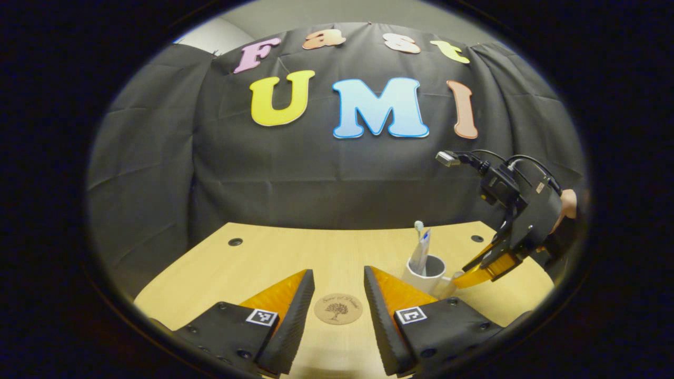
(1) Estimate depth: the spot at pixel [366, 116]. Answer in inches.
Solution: 27.3in
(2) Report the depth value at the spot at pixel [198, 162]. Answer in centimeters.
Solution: 78.7cm
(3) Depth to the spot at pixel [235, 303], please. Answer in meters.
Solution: 0.262m
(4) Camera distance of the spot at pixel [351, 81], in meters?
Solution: 0.664m
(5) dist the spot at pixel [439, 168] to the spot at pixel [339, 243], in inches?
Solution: 24.0in
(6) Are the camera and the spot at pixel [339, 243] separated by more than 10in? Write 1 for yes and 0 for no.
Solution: 1
